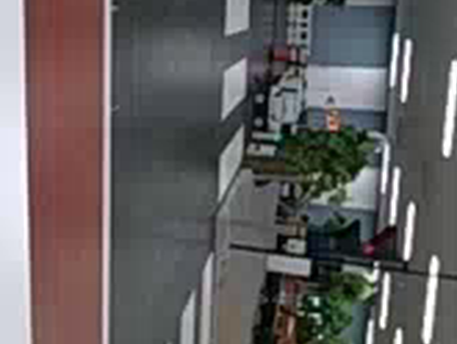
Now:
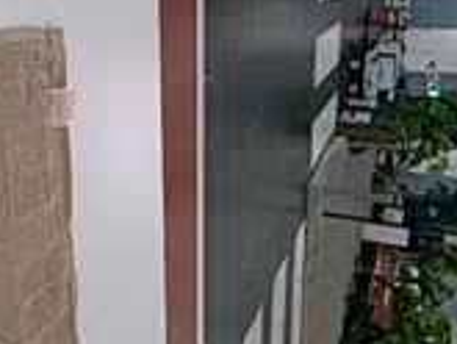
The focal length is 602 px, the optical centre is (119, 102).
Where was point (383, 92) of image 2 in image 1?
[286, 126]
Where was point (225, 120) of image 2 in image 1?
[133, 151]
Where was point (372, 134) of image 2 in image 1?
[276, 167]
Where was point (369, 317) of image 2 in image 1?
out of view
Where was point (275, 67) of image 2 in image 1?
[183, 100]
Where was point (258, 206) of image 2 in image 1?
[166, 240]
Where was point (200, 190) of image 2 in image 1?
[106, 224]
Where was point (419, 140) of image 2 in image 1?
[320, 172]
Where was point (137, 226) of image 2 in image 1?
out of view
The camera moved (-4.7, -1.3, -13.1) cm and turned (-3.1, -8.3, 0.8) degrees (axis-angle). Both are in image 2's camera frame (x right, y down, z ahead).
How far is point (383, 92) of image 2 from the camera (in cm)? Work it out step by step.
Same point in image 1: (286, 126)
Lens distortion: small
With the camera's turn undone = (286, 126) rotated by (3.1, 8.3, -0.8) degrees = (385, 91)
Disparity in x = 385 - 383 = 2 px, too small to triangulate
Depth ≈ 896.8 cm
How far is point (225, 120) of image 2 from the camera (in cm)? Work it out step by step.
Same point in image 1: (133, 151)
Lens distortion: small
With the camera's turn undone = (133, 151) rotated by (3.1, 8.3, -0.8) degrees = (221, 118)
Disparity in x = 221 - 225 = -4 px, too small to triangulate
Depth ≈ 368.4 cm
